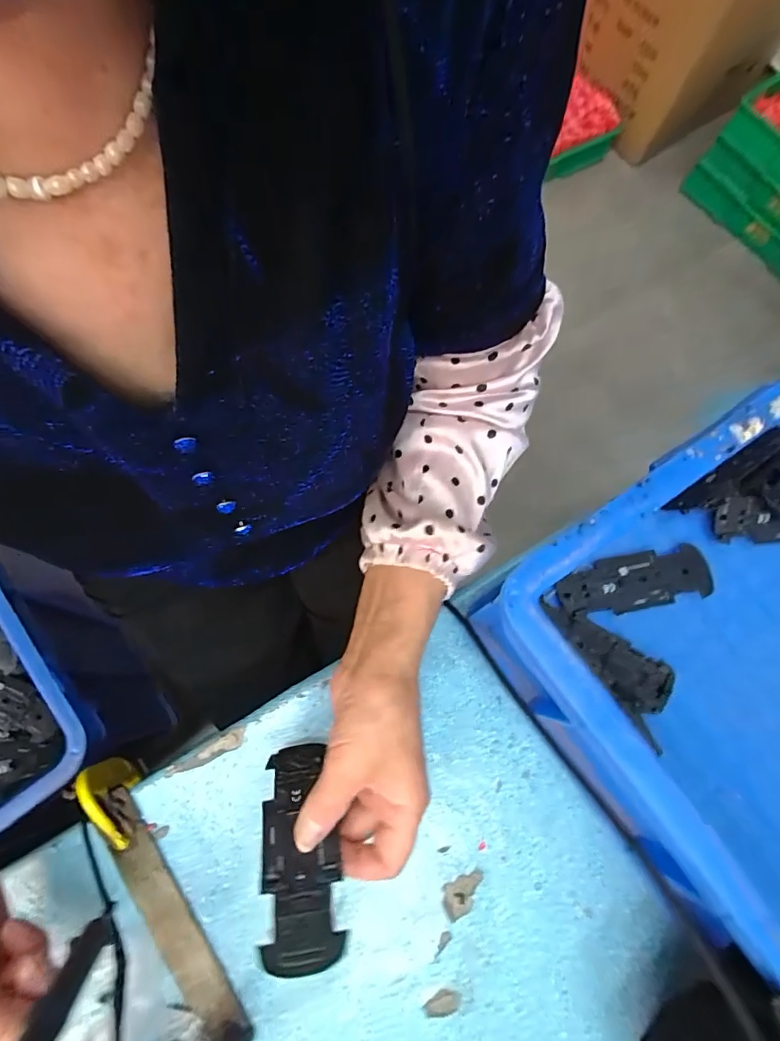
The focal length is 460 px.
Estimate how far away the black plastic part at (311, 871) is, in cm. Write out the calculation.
Edge pixels: (303, 743), (302, 976)
Actual size ≈ 13.8 cm
Apparent size = √((303 - 302)² + (976 - 743)²) = 233 px
Depth = focal length · actual size / apparent size = 460 · 13.8 / 233 = 27.2 cm
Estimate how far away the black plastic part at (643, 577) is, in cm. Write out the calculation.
Edge pixels: (553, 597), (710, 570)
Actual size ≈ 13.1 cm
Apparent size = √((710 - 553)² + (597 - 570)²) = 159 px
Depth = focal length · actual size / apparent size = 460 · 13.1 / 159 = 37.9 cm
